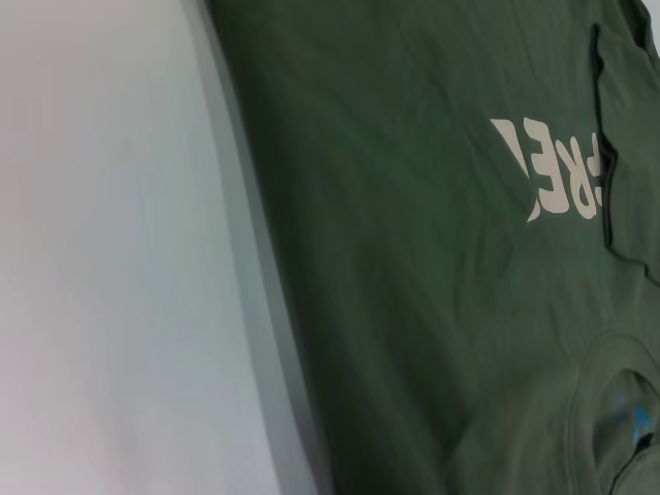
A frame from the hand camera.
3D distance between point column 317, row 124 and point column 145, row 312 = 0.090 m
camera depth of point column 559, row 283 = 0.329 m
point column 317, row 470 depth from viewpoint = 0.189 m
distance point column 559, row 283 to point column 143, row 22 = 0.241 m
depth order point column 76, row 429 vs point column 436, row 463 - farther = point column 436, row 463
